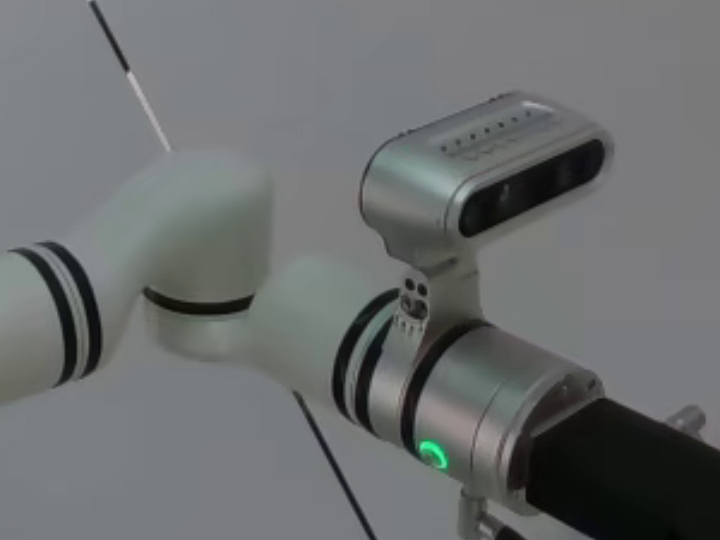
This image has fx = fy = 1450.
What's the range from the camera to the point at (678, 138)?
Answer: 94.3 centimetres
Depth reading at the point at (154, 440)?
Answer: 89.0 centimetres
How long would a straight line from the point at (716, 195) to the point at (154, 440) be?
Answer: 38.6 centimetres
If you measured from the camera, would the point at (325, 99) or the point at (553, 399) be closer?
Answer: the point at (553, 399)
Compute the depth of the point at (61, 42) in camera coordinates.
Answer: 86.3 centimetres
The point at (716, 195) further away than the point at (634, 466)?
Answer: yes
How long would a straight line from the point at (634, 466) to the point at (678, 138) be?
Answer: 46.4 centimetres
